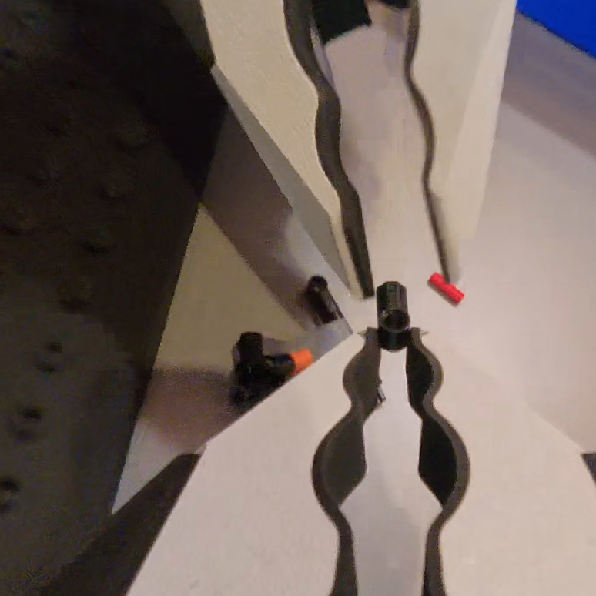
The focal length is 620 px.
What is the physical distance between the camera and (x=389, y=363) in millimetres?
236

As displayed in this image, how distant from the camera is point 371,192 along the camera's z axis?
0.27 metres

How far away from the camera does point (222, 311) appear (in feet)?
0.78

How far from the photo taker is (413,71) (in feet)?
0.47

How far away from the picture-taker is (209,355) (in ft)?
0.75

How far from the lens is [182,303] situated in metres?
0.24

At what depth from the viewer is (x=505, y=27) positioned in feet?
0.46

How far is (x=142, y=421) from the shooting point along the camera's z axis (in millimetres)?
216

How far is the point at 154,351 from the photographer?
0.22 metres

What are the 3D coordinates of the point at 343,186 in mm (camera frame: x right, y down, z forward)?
(13, -26, 158)
